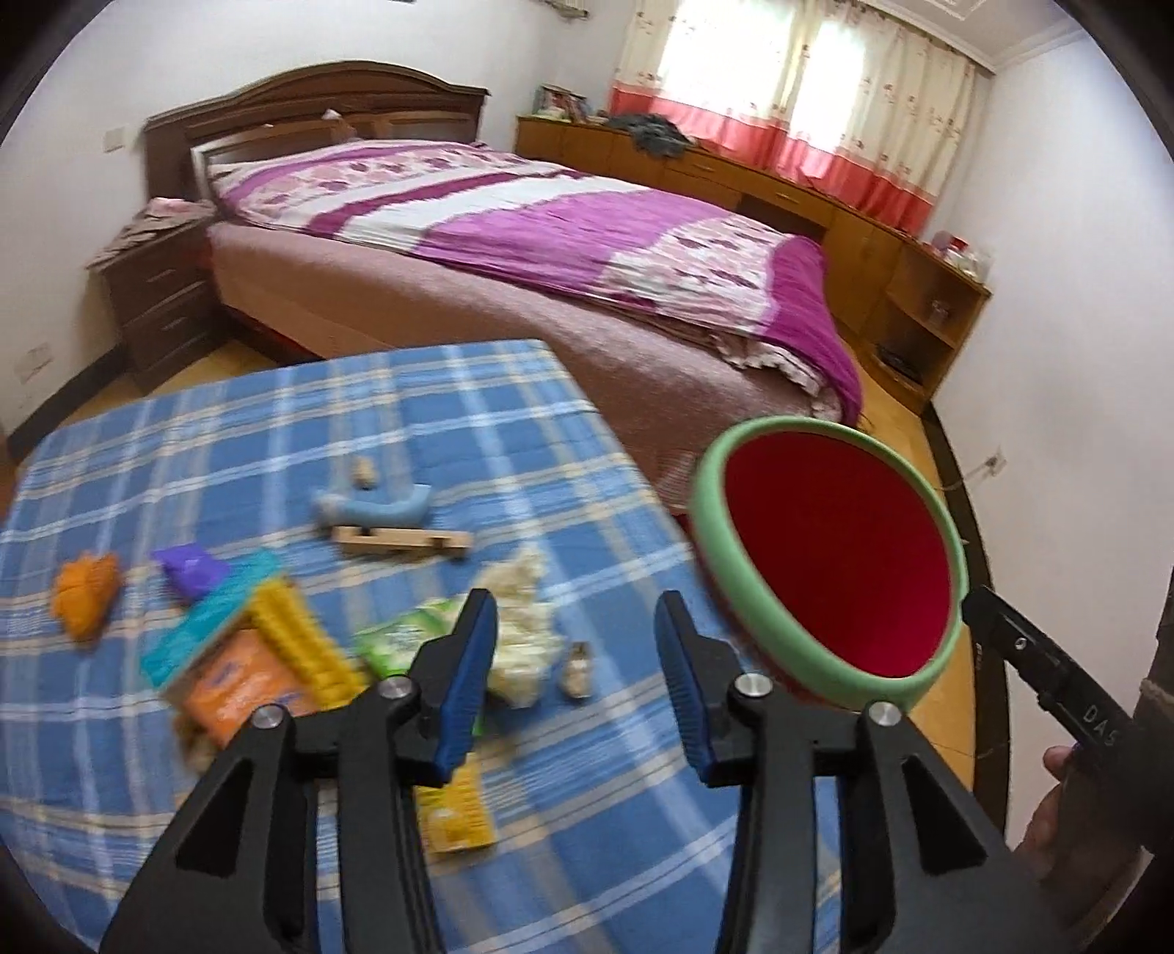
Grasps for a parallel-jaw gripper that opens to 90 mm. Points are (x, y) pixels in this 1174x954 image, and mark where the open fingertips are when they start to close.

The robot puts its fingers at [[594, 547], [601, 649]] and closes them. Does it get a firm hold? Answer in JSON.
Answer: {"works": false, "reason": "misses"}

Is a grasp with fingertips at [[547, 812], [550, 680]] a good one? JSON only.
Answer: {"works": false, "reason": "slips"}

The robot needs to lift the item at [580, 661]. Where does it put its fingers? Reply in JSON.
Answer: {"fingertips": [[573, 625], [579, 726]]}

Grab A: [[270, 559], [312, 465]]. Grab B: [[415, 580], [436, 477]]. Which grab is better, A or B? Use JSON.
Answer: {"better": "B", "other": "misses"}

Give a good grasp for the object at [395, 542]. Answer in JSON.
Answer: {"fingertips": [[373, 484], [388, 589]]}

